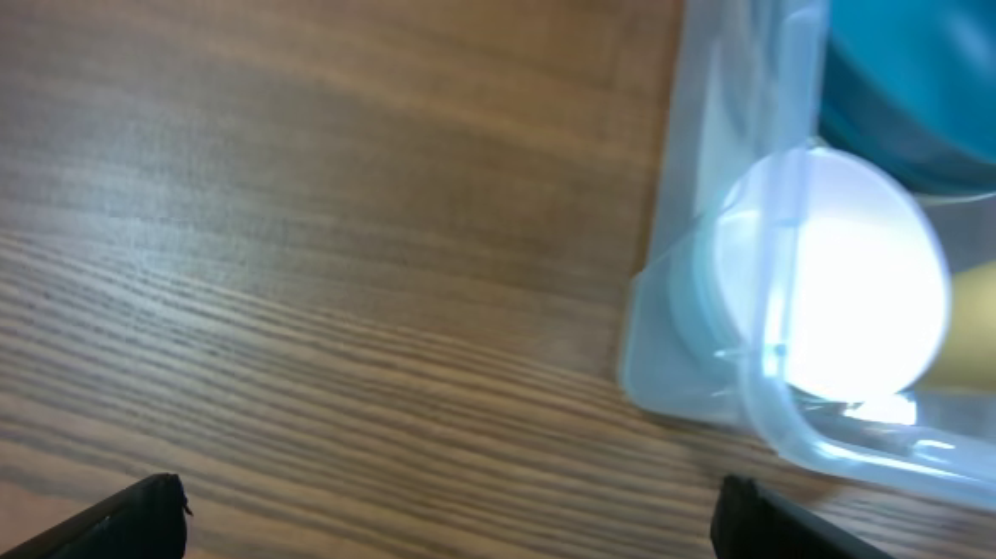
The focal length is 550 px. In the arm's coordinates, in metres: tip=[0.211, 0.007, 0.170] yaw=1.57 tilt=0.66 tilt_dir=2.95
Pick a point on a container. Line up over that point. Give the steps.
Container: at (906, 435)
Going straight down, the gripper lands at: (396, 444)
Gap right in the picture ≈ 0.288 m
Gap up in the picture ≈ 0.004 m
Picture right, in the arm's axes = (cos(yaw), sin(yaw)) = (cos(1.57), sin(1.57)) = (0.001, 1.000)
Picture up, in the arm's axes = (-sin(yaw), cos(yaw)) = (-1.000, 0.001)
Move = gap right · picture right + gap up · picture up = 0.288 · (0.001, 1.000) + 0.004 · (-1.000, 0.001) = (-0.004, 0.288) m
Goal = tip + move = (0.211, 0.007) + (-0.004, 0.288) = (0.207, 0.295) m
Length of the move = √((-0.004)² + 0.288²) = 0.288 m
Lined up before moving (within 0.02 m)? 0.288 ≥ 0.02, so no
